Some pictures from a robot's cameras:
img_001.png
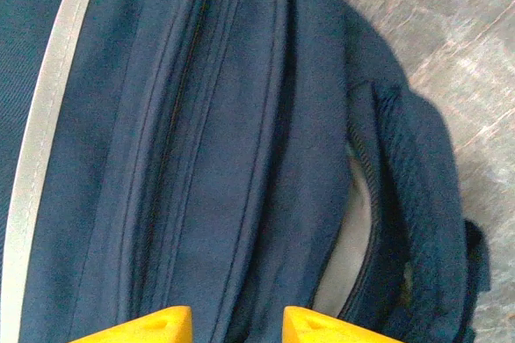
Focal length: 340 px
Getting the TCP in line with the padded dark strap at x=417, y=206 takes 0.06 m to the right and 0.02 m up.
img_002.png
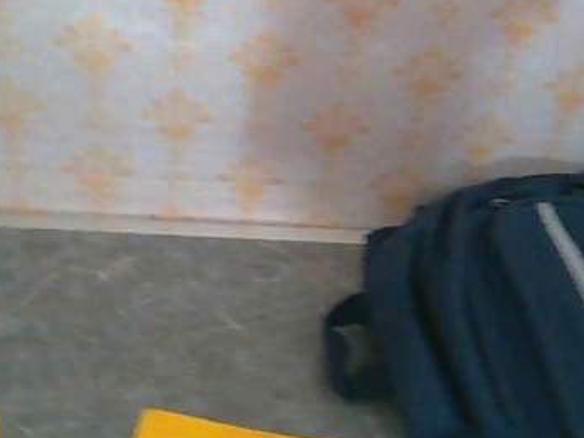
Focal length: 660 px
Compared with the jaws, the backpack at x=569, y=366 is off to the right.
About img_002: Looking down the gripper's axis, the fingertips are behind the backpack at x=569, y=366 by 0.26 m.
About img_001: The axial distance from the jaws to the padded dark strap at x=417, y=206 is 0.03 m.
